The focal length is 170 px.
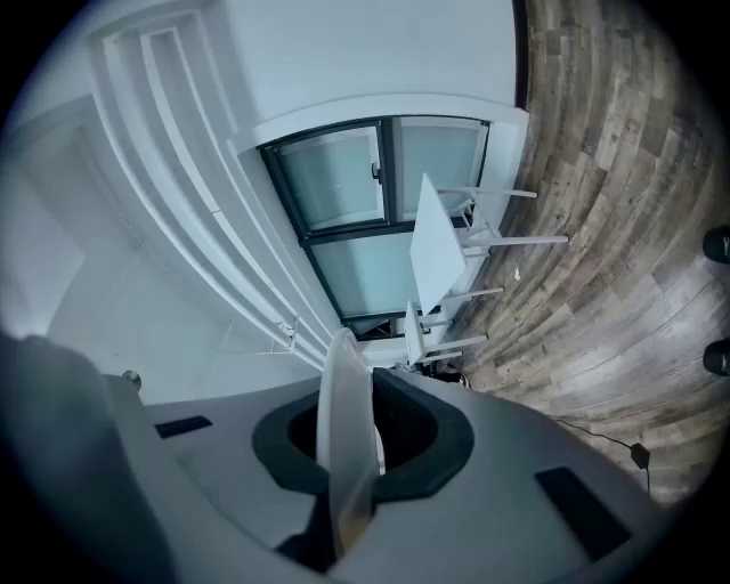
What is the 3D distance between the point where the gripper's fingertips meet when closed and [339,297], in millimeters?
2330

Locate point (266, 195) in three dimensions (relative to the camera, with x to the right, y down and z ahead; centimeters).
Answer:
(-71.3, -65.8, 102.9)

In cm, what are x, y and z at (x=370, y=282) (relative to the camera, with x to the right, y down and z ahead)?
(3.6, -8.1, 217.4)

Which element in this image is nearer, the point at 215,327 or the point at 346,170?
the point at 346,170

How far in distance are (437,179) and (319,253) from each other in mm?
1310

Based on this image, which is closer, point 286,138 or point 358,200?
point 286,138

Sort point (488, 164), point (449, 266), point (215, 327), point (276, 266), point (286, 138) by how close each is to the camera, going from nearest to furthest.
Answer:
point (449, 266) → point (286, 138) → point (488, 164) → point (276, 266) → point (215, 327)

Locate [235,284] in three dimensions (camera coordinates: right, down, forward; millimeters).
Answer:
(-979, -30, 1099)

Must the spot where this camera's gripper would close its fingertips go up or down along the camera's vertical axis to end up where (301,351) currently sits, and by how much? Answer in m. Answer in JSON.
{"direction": "down", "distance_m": 0.643}

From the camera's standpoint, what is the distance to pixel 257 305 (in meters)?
1.32

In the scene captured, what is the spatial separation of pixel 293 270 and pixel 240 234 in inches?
22.13

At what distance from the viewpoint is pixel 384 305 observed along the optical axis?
102.77 inches

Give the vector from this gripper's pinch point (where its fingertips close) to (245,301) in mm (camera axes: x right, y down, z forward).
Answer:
(-840, 38, 949)

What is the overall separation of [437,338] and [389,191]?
2693mm

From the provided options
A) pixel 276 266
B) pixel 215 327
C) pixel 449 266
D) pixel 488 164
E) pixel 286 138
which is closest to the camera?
pixel 449 266

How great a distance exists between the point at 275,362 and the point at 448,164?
362.1 cm

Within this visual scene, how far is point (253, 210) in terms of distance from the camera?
1.00 meters

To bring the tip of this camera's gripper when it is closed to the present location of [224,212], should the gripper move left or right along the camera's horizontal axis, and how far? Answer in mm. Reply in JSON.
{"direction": "left", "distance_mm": 922}

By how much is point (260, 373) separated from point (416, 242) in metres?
2.88

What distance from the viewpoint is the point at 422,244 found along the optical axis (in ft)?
3.54

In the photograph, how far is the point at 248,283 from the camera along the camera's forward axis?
1.10m

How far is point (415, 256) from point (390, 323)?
2.10 metres

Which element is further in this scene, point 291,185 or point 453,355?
point 453,355

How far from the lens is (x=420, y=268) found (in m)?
1.22

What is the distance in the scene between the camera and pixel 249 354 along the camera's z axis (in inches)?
82.52

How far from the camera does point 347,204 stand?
136.1 cm

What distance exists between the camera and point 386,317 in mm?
2746
